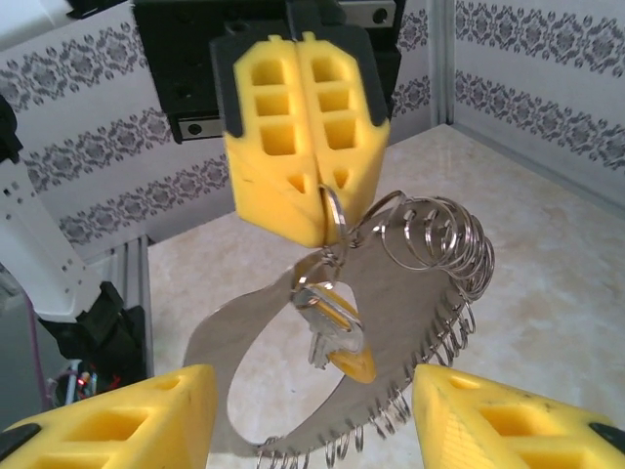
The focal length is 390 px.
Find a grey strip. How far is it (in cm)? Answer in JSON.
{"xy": [589, 137], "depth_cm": 59.7}
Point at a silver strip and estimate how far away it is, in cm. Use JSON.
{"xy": [365, 14], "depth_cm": 15.2}
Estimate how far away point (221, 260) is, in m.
0.70
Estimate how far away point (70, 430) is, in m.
0.06
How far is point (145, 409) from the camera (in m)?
0.07
